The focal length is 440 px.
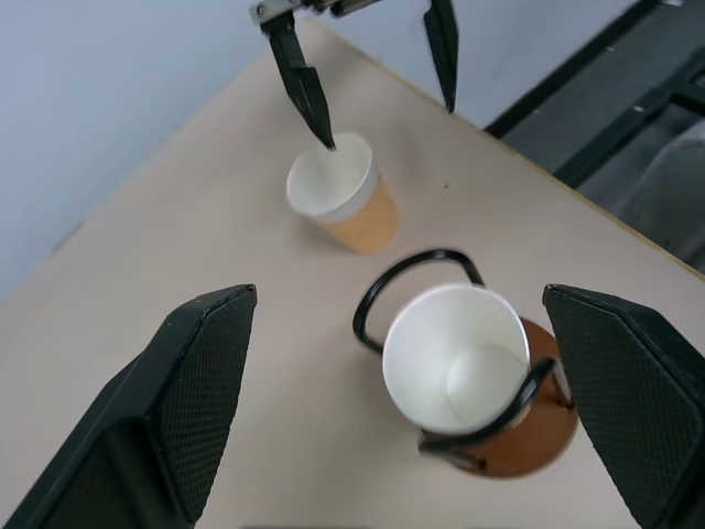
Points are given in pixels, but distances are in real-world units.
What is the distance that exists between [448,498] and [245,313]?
0.758 feet

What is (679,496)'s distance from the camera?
6.2 cm

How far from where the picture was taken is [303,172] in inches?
13.30

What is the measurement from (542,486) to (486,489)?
0.032 meters

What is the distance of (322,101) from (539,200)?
0.581 feet

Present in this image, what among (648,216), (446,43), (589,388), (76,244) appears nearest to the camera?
(589,388)

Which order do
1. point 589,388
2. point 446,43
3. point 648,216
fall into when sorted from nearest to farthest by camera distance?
point 589,388, point 446,43, point 648,216

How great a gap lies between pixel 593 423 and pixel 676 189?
0.418 meters

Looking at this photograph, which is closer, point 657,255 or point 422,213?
point 657,255

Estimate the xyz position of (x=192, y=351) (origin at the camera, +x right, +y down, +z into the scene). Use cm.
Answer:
(-2.6, 1.4, 6.9)

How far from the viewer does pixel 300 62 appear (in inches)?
10.33

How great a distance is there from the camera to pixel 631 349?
0.235ft

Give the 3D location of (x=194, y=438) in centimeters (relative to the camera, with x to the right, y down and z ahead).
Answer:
(-2.6, 2.8, 6.9)

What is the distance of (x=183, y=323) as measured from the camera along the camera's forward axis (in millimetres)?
75

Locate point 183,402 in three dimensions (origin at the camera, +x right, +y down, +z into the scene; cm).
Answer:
(-2.6, 2.1, 6.6)

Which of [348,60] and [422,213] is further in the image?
[348,60]

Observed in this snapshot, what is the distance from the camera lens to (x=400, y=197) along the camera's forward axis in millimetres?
380

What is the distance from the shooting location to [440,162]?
1.241 feet

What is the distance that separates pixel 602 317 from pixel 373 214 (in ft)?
0.867

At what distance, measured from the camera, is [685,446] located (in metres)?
0.061

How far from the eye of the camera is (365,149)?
0.322 m

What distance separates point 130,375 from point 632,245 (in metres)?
0.312

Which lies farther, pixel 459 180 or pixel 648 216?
pixel 648 216
